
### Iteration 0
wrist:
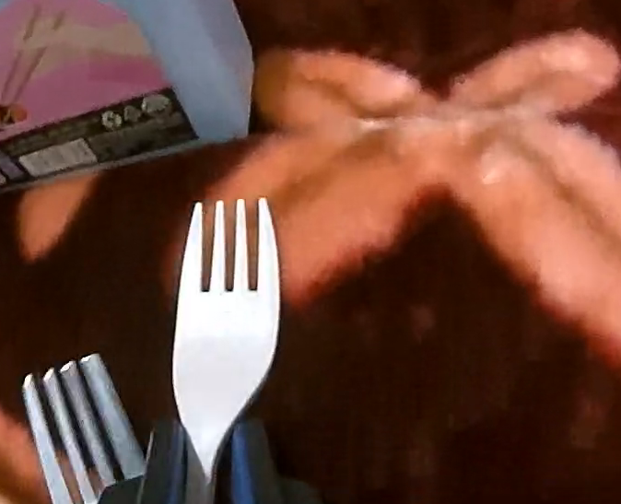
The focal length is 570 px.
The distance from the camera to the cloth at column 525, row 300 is 12 cm.
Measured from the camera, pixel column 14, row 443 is 13 cm away.
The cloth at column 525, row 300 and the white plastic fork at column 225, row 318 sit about 7 cm from each other.

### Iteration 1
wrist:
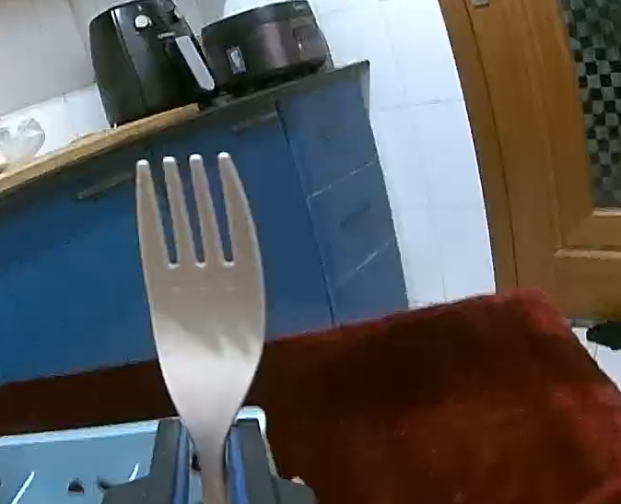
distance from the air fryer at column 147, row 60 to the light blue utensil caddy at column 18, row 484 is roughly 110 cm
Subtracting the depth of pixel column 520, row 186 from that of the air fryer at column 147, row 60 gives -23 cm.
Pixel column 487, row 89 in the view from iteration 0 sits 17 cm from the camera.

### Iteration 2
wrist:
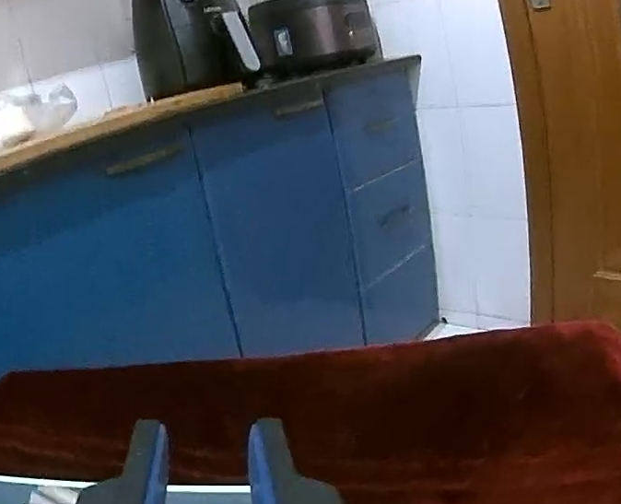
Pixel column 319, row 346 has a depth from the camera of 122 cm.
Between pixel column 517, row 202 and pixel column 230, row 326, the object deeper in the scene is pixel column 517, row 202.
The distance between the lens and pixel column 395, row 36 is 143 cm.
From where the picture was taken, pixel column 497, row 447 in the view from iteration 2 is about 31 cm away.
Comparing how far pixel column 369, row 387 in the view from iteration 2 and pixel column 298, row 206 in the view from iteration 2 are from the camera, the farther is pixel column 298, row 206 in the view from iteration 2.
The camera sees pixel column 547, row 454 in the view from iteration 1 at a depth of 29 cm.
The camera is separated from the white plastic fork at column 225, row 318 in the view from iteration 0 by 13 cm.
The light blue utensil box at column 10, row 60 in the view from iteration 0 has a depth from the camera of 13 cm.
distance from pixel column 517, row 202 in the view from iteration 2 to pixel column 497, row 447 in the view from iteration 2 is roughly 120 cm
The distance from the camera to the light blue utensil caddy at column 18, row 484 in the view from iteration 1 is 24 cm.
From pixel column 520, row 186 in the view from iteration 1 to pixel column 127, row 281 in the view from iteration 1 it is 101 cm.
